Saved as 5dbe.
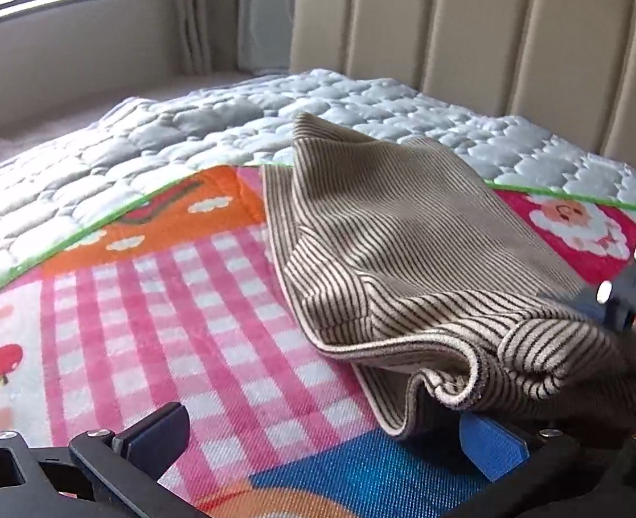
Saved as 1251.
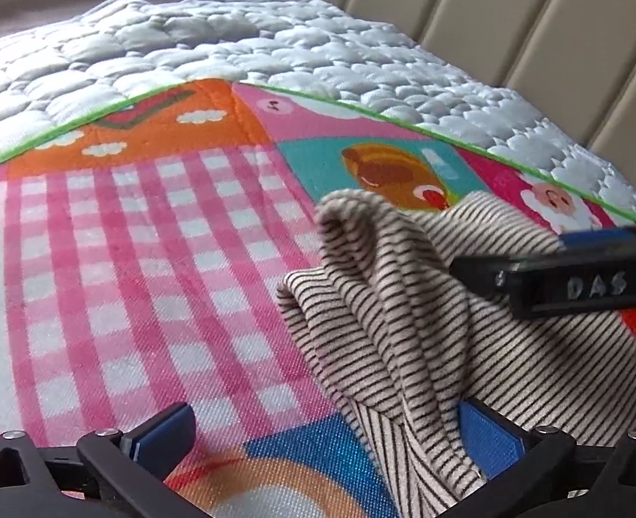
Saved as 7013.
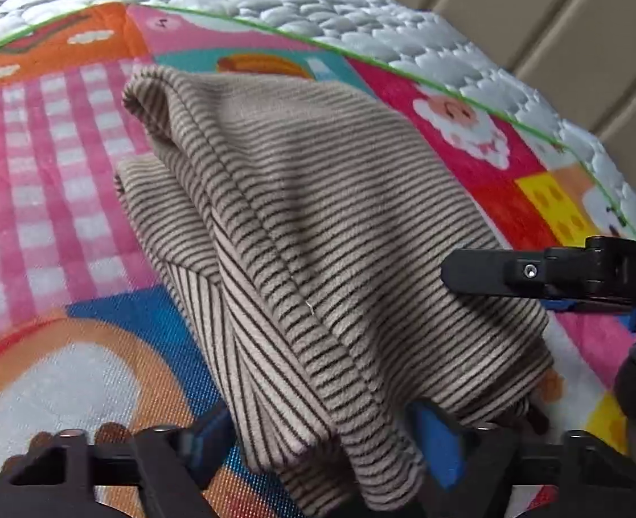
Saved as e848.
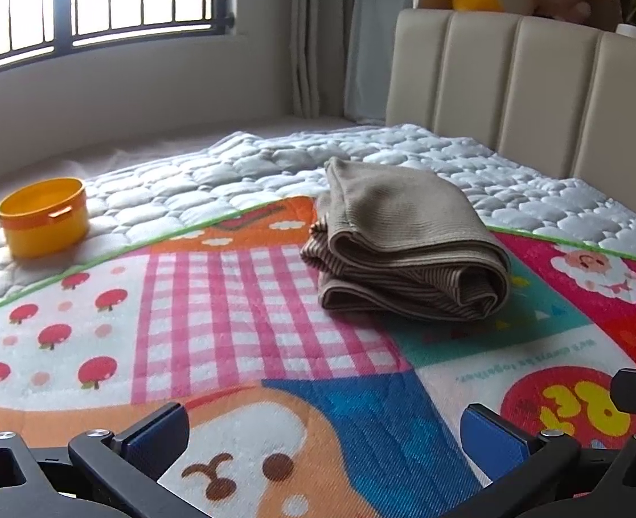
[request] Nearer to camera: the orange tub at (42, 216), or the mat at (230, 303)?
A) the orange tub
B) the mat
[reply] B)
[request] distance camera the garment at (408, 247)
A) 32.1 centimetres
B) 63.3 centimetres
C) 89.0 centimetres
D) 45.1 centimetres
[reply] A)
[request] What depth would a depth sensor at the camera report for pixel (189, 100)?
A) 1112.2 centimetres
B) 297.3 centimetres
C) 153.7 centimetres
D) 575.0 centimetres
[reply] C)
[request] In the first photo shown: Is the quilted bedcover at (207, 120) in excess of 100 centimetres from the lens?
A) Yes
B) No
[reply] B)
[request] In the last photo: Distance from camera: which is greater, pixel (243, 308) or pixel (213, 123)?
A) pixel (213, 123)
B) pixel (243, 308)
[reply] A)
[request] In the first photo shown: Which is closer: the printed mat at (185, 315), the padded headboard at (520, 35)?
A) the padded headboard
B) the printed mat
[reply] B)
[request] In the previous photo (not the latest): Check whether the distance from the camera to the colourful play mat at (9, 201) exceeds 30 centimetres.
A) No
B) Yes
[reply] A)
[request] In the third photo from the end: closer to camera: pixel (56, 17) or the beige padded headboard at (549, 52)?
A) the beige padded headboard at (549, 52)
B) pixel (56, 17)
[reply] A)
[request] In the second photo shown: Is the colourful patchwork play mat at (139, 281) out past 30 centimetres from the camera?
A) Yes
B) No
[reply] B)
